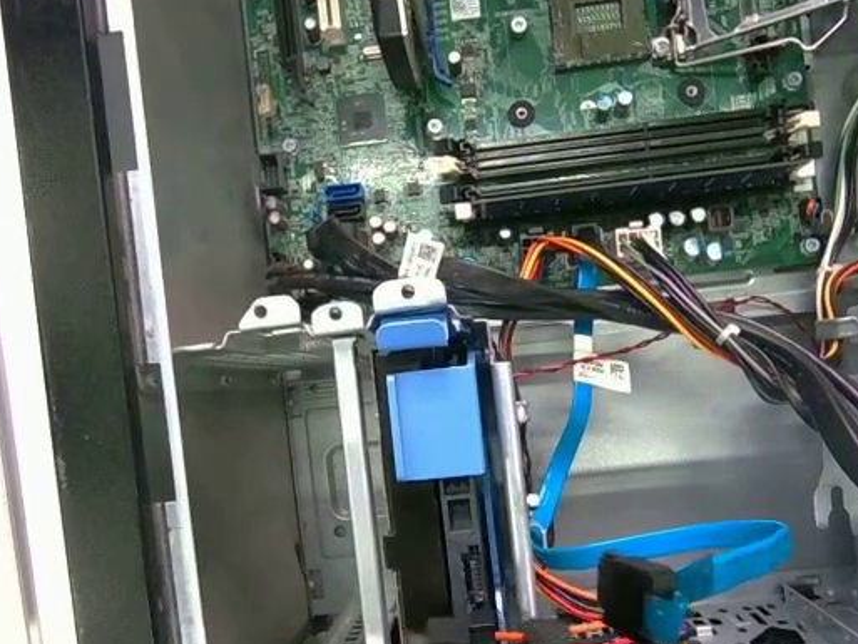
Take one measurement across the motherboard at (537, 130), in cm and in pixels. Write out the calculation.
True span ≈ 24.1 cm
Edges: (256, 130), (815, 130)
Apparent span = 815 − 256 = 559 px
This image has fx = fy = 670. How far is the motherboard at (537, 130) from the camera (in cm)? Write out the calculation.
Distance = focal length × true span / apparent span = 670 × 24.1 / 559 = 28.9 cm
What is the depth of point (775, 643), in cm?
25.8
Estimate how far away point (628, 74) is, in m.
0.292
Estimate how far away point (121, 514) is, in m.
0.147
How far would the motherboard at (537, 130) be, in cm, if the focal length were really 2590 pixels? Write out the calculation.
Distance = focal length × true span / apparent span = 2590 × 24.1 / 559 = 111.7 cm
